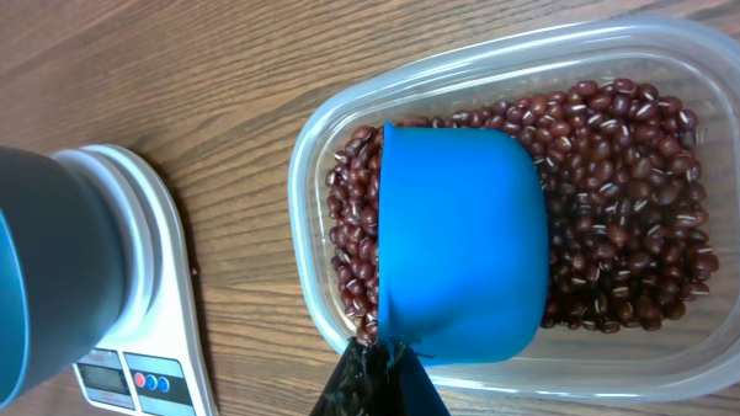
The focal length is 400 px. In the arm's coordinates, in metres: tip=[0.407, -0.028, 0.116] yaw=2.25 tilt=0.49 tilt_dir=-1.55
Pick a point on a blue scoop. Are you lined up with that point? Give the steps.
Blue scoop: at (463, 252)
Going straight down, the gripper lands at: (412, 339)
Gap right in the picture: about 0.011 m
Gap up in the picture: about 0.023 m
Picture right, in the arm's axes = (cos(yaw), sin(yaw)) = (cos(2.25), sin(2.25)) = (-0.628, 0.778)
Picture up, in the arm's axes = (-sin(yaw), cos(yaw)) = (-0.778, -0.628)
Move = gap right * picture right + gap up * picture up = 0.011 * (-0.628, 0.778) + 0.023 * (-0.778, -0.628) = (-0.025, -0.006) m
New position = tip + move = (0.407, -0.028) + (-0.025, -0.006) = (0.382, -0.034) m
Length of the move = sqrt((-0.025)^2 + (-0.006)^2) = 0.026 m
Lined up (within 0.02 m)? 0.026 >= 0.02, so no
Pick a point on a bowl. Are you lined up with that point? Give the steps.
Bowl: at (680, 362)
Going straight down, the gripper lands at: (412, 339)
Gap right in the picture: about 0.071 m
Gap up in the picture: about -0.011 m
Picture right, in the arm's axes = (cos(yaw), sin(yaw)) = (cos(2.25), sin(2.25)) = (-0.628, 0.778)
Picture up, in the arm's axes = (-sin(yaw), cos(yaw)) = (-0.778, -0.628)
Move = gap right * picture right + gap up * picture up = 0.071 * (-0.628, 0.778) + (-0.011) * (-0.778, -0.628) = (-0.036, 0.062) m
New position = tip + move = (0.407, -0.028) + (-0.036, 0.062) = (0.371, 0.034) m
Length of the move = sqrt((-0.036)^2 + 0.062^2) = 0.072 m
Lined up (within 0.02 m)? 0.072 >= 0.02, so no
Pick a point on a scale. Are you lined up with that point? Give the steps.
Scale: at (143, 373)
Going straight down, the gripper lands at: (412, 339)
Gap right in the picture: about -0.255 m
Gap up in the picture: about -0.114 m
Picture right, in the arm's axes = (cos(yaw), sin(yaw)) = (cos(2.25), sin(2.25)) = (-0.628, 0.778)
Picture up, in the arm's axes = (-sin(yaw), cos(yaw)) = (-0.778, -0.628)
Move = gap right * picture right + gap up * picture up = -0.255 * (-0.628, 0.778) + (-0.114) * (-0.778, -0.628) = (0.249, -0.127) m
New position = tip + move = (0.407, -0.028) + (0.249, -0.127) = (0.656, -0.155) m
Length of the move = sqrt(0.249^2 + (-0.127)^2) = 0.280 m
Lined up (within 0.02 m)? 0.280 >= 0.02, so no
